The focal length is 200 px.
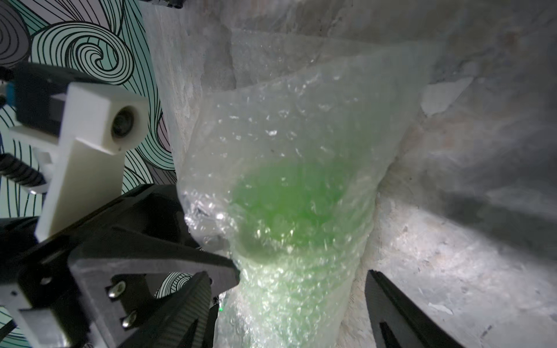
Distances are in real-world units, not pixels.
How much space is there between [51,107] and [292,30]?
5.76 inches

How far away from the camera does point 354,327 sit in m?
0.163

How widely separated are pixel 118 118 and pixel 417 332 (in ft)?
0.517

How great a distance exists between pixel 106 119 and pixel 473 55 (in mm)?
168

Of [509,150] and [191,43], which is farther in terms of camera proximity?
[191,43]

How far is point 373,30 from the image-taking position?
10.5 centimetres

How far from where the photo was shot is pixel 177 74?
0.340 meters

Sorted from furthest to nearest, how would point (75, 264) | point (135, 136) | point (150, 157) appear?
point (150, 157)
point (135, 136)
point (75, 264)

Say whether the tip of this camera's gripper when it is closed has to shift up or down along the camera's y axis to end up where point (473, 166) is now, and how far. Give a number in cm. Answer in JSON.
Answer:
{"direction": "up", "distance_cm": 5.3}

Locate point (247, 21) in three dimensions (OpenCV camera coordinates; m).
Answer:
(-0.032, -0.127, 0.176)

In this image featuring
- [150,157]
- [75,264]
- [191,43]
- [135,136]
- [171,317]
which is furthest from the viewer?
[150,157]

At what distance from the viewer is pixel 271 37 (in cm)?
15.9

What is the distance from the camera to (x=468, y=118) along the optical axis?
0.283 feet

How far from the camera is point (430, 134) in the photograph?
97 mm

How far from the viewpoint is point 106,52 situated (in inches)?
17.97

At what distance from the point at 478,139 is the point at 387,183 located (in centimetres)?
4.4

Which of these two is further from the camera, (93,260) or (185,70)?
(185,70)

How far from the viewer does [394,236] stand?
122 millimetres

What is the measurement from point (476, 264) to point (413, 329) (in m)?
0.061

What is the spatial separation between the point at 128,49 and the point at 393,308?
0.669 metres

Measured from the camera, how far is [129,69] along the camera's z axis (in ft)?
1.603

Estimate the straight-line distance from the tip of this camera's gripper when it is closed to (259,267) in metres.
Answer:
0.016

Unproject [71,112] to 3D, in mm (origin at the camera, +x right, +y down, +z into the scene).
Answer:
(-103, -27, 95)

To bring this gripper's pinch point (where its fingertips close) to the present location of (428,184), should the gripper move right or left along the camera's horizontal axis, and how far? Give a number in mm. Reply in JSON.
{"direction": "right", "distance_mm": 76}

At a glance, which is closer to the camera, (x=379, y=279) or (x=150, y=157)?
(x=379, y=279)

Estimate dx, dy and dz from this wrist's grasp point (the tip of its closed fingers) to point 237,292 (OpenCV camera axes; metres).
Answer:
(-0.029, 0.019, 0.026)

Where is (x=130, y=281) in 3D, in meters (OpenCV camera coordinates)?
(-0.086, 0.058, 0.110)
